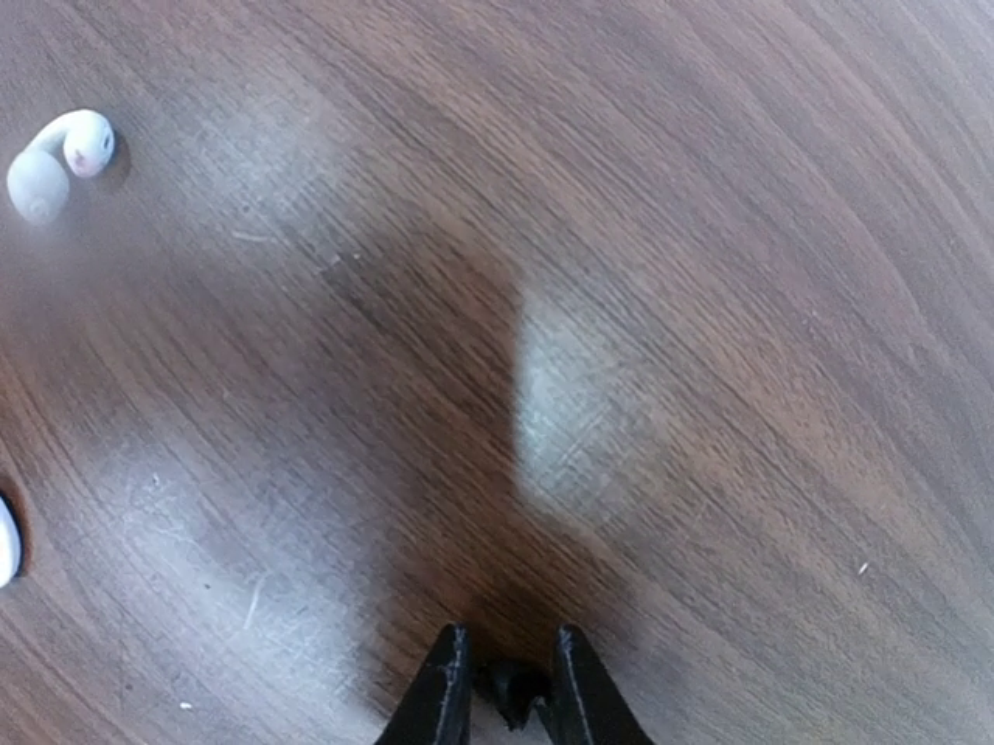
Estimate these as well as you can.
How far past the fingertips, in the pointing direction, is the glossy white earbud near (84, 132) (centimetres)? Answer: Around 3.1 centimetres.
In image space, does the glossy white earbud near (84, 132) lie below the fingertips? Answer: No.
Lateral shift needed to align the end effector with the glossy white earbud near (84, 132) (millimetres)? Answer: Left: 92 millimetres.
